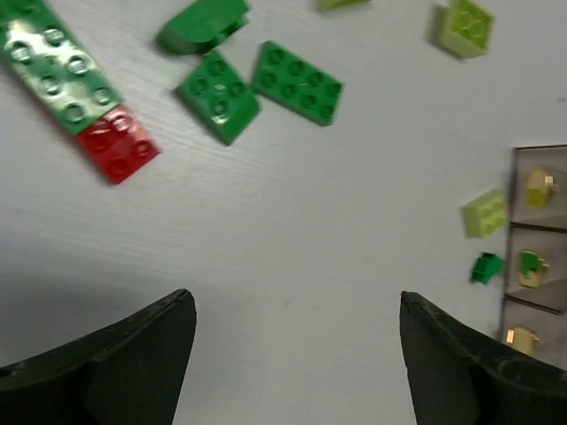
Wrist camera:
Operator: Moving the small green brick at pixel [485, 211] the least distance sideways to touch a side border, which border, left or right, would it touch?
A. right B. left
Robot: A.
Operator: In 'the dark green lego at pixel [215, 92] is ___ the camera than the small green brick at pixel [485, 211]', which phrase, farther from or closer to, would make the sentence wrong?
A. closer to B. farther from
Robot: B.
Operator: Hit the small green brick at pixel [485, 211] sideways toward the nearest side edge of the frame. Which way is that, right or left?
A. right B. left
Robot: A.
